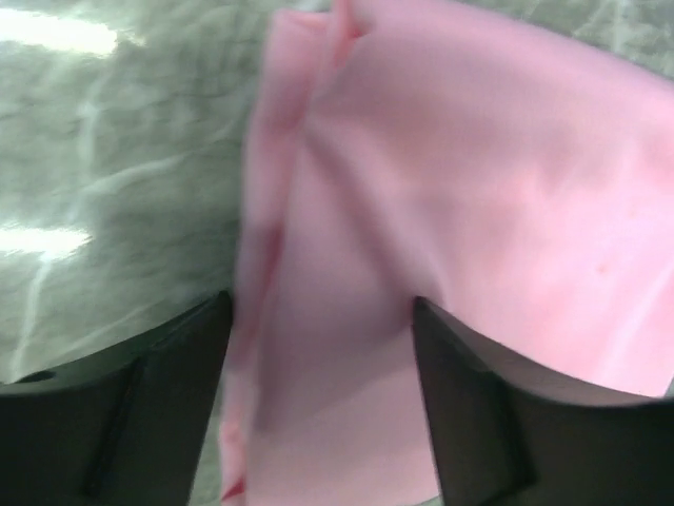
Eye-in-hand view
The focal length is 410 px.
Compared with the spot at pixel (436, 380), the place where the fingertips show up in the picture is higher.
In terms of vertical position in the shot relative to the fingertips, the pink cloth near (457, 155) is further up.
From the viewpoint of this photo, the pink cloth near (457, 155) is 13.5 cm away.
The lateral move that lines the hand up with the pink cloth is 4.6 cm to the right.
